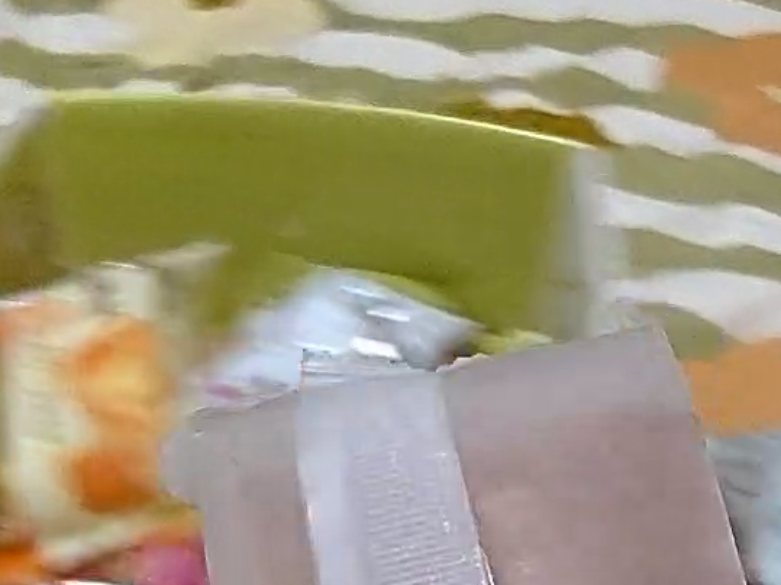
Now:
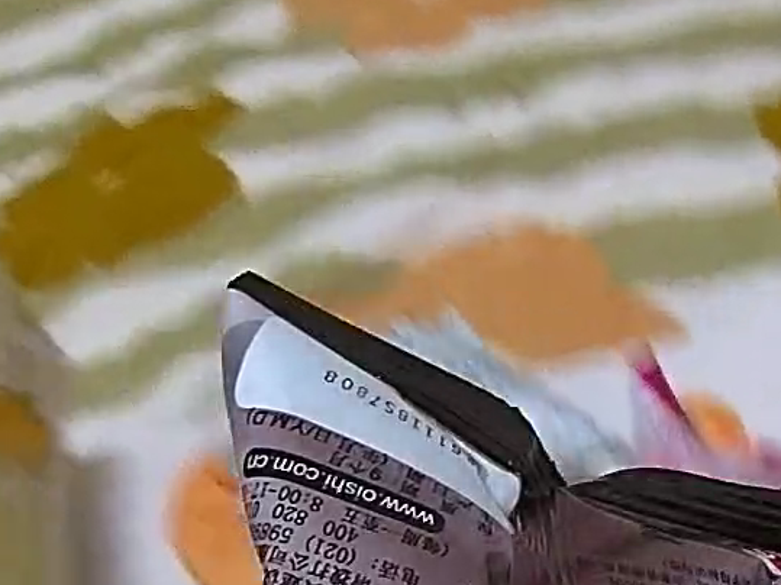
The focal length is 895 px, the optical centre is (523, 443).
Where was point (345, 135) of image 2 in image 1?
[698, 205]
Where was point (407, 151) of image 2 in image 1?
[751, 241]
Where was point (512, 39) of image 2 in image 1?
out of view
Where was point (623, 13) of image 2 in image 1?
out of view
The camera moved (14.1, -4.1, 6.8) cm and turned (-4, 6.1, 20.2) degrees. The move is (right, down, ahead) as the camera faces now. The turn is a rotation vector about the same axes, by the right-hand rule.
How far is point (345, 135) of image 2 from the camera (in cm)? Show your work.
Match in image 1: (698, 205)
Lens distortion: too large to triangulate
Estimated depth: about 75.0 cm
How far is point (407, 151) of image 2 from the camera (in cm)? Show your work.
Match in image 1: (751, 241)
Lens distortion: too large to triangulate
Estimated depth: about 73.6 cm
